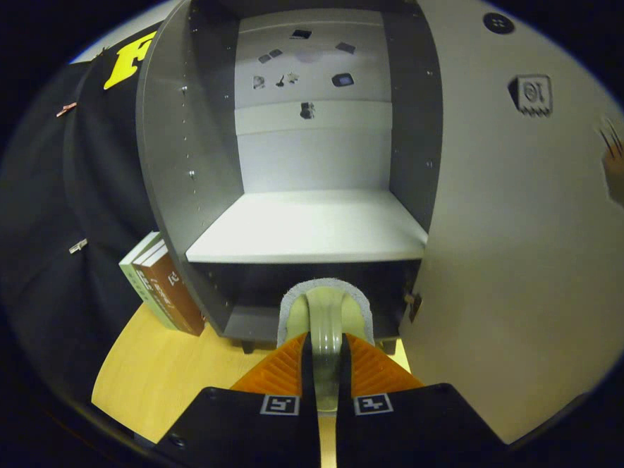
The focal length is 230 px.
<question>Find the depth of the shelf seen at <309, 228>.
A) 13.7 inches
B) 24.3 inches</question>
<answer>A) 13.7 inches</answer>
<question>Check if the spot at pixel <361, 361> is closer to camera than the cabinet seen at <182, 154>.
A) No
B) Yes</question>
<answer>B) Yes</answer>
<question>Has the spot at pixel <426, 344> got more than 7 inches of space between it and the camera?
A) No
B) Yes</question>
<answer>B) Yes</answer>
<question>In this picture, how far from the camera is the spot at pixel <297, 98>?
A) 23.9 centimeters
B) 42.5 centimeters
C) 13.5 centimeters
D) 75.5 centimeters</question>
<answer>B) 42.5 centimeters</answer>
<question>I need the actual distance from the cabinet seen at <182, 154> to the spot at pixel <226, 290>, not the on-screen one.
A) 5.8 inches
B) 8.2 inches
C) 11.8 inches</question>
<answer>C) 11.8 inches</answer>
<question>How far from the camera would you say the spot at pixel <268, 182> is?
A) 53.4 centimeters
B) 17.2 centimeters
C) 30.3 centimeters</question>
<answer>A) 53.4 centimeters</answer>
